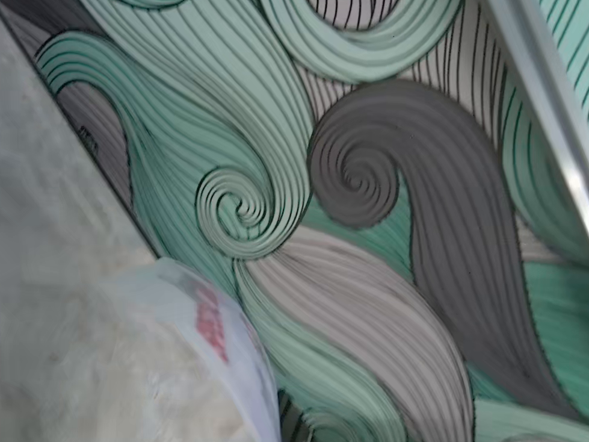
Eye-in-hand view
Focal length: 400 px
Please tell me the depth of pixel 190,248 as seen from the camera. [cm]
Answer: Approximately 51.9 cm.
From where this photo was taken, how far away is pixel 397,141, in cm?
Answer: Approximately 41.4 cm.
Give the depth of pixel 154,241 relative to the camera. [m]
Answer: Approximately 0.528 m.
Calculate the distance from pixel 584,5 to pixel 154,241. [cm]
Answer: Approximately 49.1 cm.
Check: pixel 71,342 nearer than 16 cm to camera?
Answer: No.
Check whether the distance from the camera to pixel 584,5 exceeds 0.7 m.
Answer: No.
